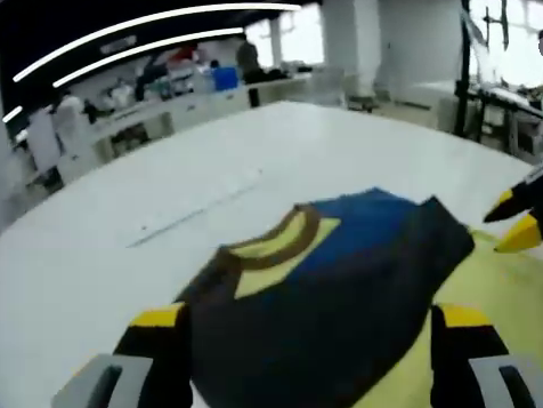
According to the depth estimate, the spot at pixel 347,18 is 3.152 metres from the camera.
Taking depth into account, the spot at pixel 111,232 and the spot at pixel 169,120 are 2.040 metres apart.
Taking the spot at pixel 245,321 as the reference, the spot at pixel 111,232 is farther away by 0.163 metres.
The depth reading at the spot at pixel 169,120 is 2.074 metres.
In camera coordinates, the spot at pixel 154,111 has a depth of 2.021 metres.
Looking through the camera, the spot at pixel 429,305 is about 0.162 metres away.
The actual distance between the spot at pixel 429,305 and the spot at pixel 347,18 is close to 4.586 metres.
